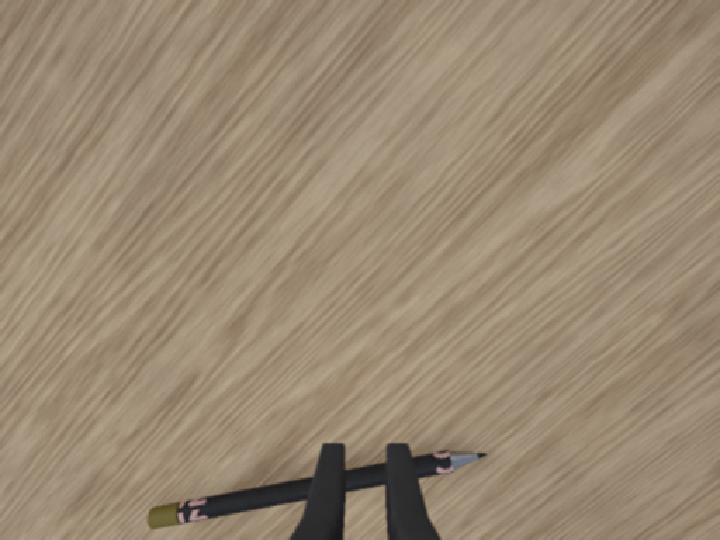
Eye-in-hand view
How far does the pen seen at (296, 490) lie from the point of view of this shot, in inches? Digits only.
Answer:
7.1
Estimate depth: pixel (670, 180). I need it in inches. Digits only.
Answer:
6.0
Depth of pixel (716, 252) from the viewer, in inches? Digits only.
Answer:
6.3
